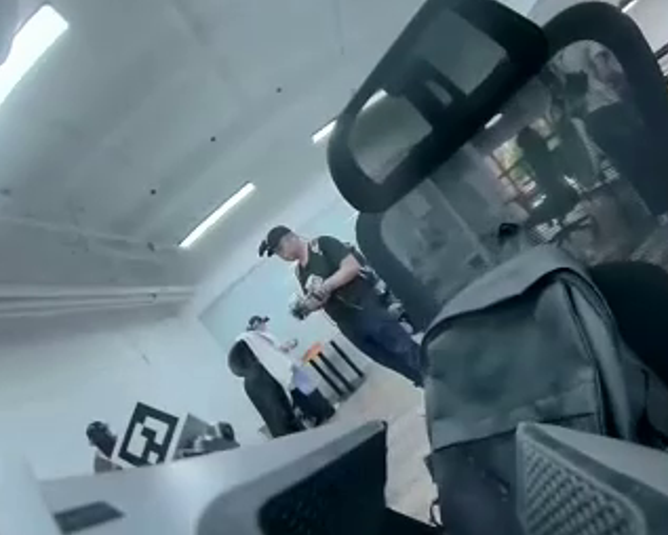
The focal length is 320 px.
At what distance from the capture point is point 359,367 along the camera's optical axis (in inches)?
181.12

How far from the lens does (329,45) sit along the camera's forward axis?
12.543 feet

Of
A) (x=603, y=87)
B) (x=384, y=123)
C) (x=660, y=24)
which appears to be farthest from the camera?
(x=660, y=24)

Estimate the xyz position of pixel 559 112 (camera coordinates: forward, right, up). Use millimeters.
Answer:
(273, 235, 181)

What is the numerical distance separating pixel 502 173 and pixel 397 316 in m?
1.789

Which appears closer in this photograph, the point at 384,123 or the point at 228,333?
the point at 384,123

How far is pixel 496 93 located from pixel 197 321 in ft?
19.060

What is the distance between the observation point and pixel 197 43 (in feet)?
9.298

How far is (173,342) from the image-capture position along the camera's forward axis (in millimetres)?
4735

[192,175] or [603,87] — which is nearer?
[603,87]

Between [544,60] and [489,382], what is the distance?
0.351 metres

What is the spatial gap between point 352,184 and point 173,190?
4746mm

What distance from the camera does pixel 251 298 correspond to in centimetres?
516.7

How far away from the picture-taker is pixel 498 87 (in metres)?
0.314

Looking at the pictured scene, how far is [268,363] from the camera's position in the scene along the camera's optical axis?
1.596 meters

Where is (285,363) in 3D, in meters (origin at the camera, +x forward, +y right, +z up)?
(1.629, -0.253, -0.469)

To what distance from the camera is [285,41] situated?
3.421m

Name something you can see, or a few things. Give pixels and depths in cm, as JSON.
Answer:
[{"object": "backpack", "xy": [523, 344], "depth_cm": 22.0}]
